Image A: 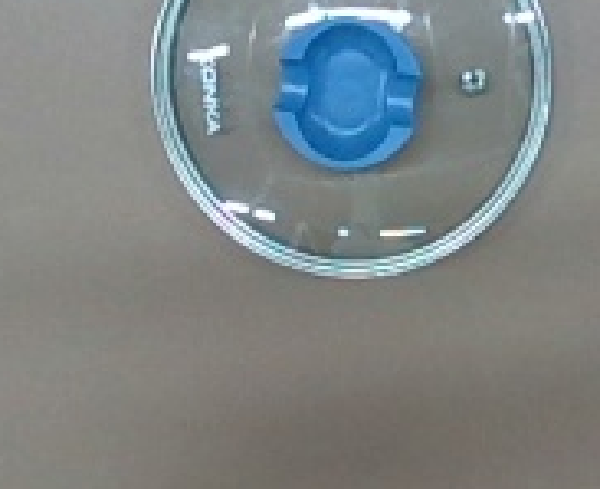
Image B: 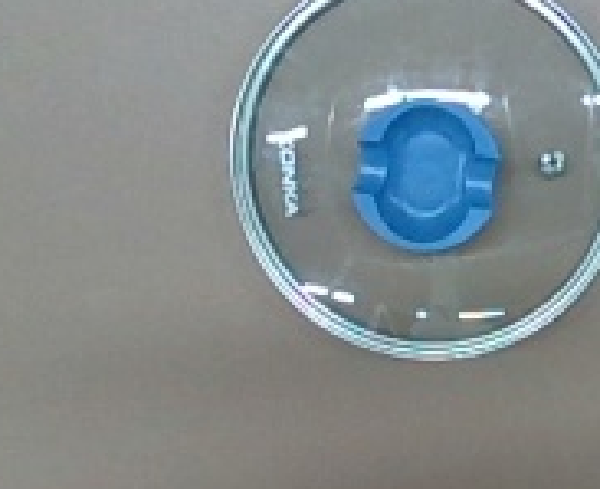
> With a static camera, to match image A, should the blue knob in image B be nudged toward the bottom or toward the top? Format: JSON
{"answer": "toward the top"}
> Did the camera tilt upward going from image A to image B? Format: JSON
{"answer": "yes"}
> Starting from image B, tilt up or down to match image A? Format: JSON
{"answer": "down"}
